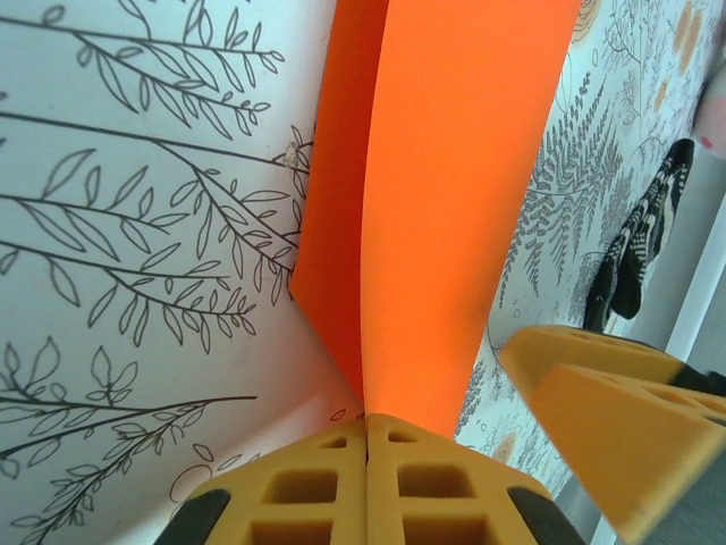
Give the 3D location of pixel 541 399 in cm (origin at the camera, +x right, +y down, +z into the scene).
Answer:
(5.1, 3.5, 12.4)

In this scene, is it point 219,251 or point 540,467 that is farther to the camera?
point 540,467

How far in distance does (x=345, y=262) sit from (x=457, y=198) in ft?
0.17

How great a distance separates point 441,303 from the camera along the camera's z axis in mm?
136

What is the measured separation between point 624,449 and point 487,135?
9.0cm

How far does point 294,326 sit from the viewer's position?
3.75 inches

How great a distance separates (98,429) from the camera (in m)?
0.07

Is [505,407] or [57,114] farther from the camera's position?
[505,407]

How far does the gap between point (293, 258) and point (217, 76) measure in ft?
0.12

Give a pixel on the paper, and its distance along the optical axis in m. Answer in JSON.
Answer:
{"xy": [442, 204], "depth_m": 0.122}

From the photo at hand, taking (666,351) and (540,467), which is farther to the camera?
(666,351)

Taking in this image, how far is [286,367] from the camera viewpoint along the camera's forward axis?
0.10m

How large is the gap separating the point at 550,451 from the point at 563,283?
0.21m

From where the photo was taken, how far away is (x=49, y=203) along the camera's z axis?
5.5 centimetres

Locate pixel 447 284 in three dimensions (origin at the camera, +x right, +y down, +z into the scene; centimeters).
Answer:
(2.7, 0.4, 13.6)

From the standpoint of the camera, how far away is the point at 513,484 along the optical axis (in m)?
0.06

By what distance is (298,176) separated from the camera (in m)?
0.08

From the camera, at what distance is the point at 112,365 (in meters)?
0.07
